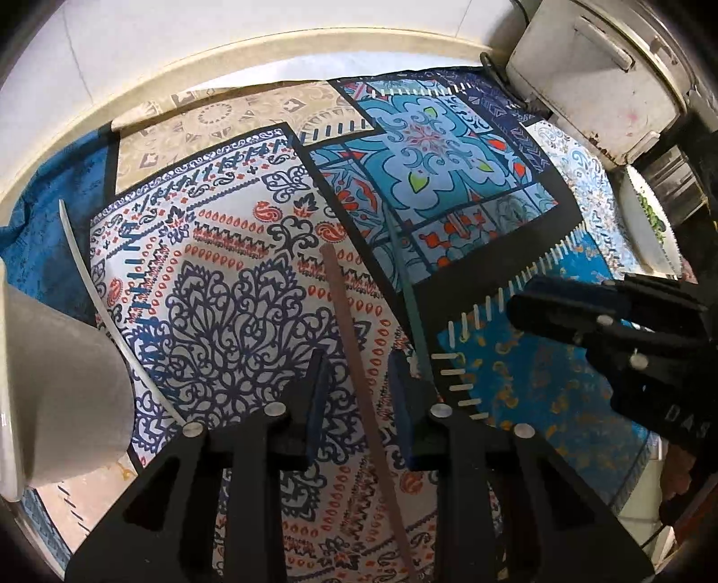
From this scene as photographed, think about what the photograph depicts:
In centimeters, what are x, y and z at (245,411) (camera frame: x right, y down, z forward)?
(-5.4, 5.8, 11.4)

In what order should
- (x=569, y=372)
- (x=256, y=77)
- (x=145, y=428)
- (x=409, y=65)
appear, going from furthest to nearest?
(x=409, y=65), (x=256, y=77), (x=569, y=372), (x=145, y=428)

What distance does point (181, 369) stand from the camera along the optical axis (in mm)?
114

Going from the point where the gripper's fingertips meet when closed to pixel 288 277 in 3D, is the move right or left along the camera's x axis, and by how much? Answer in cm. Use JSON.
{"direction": "left", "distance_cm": 3.7}

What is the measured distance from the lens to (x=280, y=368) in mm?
124

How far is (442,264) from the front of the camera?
6.19 inches

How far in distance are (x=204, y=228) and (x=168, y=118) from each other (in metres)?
0.15

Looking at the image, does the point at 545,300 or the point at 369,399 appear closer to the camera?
the point at 545,300

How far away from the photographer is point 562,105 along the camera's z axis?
21.1 cm

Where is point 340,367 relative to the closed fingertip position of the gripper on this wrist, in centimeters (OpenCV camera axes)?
(-0.9, 0.3, -0.1)

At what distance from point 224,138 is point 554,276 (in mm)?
271

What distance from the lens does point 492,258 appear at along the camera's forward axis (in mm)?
165

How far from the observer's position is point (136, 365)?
0.352ft

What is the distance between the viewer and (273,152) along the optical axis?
16.6 centimetres

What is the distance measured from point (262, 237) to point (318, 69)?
19.4 centimetres

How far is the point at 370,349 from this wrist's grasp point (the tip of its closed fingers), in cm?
0.8

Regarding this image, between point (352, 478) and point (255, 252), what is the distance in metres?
0.13

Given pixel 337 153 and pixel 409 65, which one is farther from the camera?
pixel 409 65

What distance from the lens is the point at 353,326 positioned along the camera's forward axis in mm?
136

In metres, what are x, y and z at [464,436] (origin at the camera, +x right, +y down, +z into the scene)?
(0.030, 0.041, 0.066)

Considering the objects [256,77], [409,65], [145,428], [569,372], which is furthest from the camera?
[409,65]

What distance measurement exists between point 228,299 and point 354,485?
11.3 cm

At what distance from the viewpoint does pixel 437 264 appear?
0.514ft

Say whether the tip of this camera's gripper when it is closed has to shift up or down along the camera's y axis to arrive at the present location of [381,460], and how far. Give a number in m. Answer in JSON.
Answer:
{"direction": "down", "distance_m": 0.049}

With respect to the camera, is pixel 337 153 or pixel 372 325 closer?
pixel 372 325

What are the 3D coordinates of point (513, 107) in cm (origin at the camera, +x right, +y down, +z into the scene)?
(18.7, -22.2, 24.3)

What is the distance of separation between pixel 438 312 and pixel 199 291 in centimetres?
13.0
